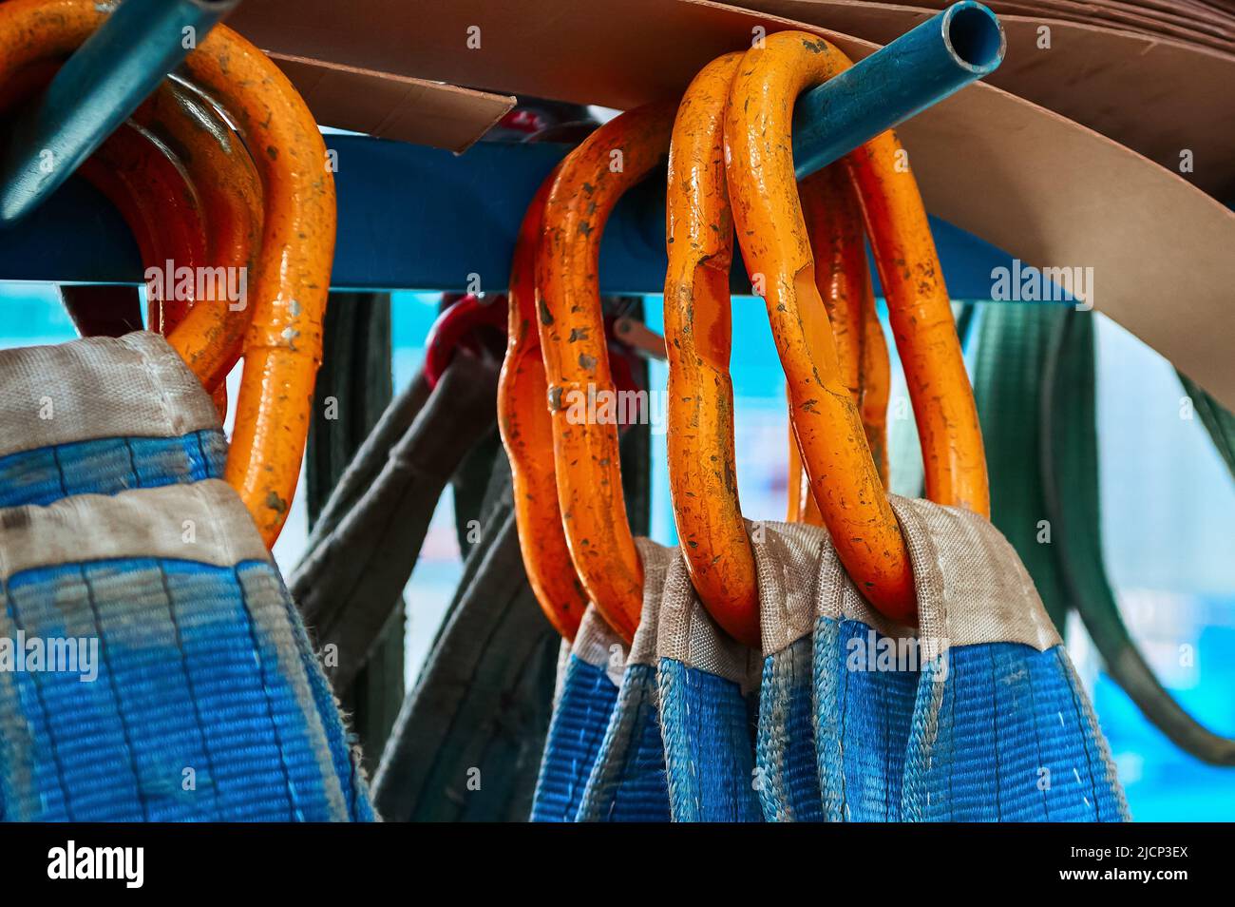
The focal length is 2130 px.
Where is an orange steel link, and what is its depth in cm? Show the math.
Location: (704, 359)
Edge pixels: (694, 78), (733, 637)
Apparent span = √((733 - 694)² + (637 - 78)²) = 560 px
Real span ≈ 25.0 cm
Depth = focal length · real span / apparent span = 2130 · 25.0 / 560 = 95.1 cm
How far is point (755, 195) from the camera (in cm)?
93.2
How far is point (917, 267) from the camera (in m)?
1.038
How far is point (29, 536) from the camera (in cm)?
79.1
